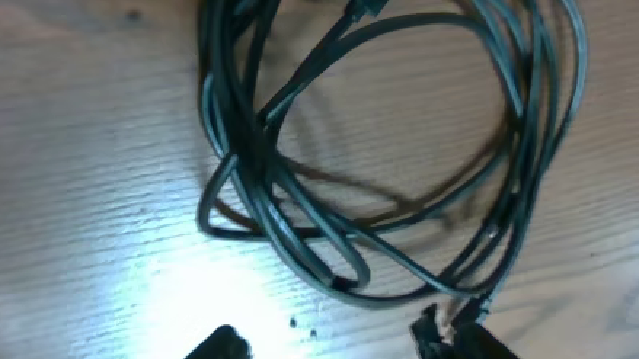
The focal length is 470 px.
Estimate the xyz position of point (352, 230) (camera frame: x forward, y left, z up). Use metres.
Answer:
(0.219, -0.016, -0.024)

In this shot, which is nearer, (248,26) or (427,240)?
(248,26)

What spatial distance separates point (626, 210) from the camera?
27.2cm

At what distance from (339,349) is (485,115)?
139mm

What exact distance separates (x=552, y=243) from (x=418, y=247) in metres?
0.087

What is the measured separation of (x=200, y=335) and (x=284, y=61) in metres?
0.127

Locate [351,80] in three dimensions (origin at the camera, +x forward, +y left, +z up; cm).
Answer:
(20.4, -1.4, 4.3)

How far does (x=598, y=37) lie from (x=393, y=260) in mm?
156

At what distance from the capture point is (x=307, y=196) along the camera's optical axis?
0.626ft

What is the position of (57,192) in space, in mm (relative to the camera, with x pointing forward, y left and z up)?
(185, 99, -5)

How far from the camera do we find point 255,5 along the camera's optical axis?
0.591 feet

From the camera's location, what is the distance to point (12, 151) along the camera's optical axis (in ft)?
0.580

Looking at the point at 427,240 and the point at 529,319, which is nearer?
the point at 427,240

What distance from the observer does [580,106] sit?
24.1 centimetres

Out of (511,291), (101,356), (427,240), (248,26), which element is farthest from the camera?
(511,291)

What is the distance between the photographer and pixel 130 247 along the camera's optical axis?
0.198 m

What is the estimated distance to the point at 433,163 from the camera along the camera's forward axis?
0.226 m

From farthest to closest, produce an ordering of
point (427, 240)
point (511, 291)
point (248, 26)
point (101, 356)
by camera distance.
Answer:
1. point (511, 291)
2. point (427, 240)
3. point (101, 356)
4. point (248, 26)

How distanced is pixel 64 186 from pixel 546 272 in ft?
0.818

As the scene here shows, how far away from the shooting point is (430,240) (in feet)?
0.782

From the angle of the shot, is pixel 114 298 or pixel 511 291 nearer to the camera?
pixel 114 298

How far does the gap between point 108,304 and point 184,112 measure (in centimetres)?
8.7

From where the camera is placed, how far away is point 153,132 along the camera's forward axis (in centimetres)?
18.8
